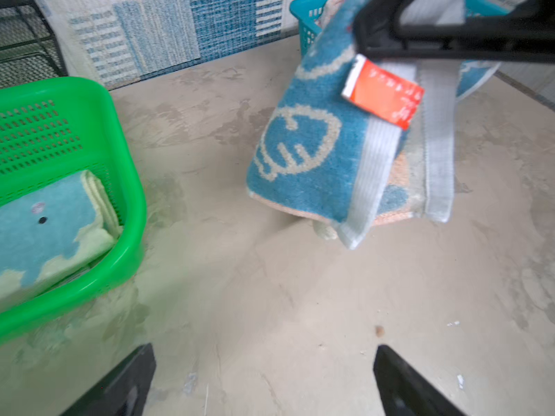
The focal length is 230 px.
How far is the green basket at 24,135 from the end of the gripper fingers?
Approx. 384 millimetres
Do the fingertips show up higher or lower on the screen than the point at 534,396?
Higher
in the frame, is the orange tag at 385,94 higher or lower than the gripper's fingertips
Higher
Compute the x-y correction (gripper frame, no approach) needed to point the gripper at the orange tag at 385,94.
Right: 52 millimetres, up: 81 millimetres
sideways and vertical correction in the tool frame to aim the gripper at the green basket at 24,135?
Left: 299 millimetres, up: 26 millimetres
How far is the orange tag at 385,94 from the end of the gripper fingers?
Approx. 106 millimetres
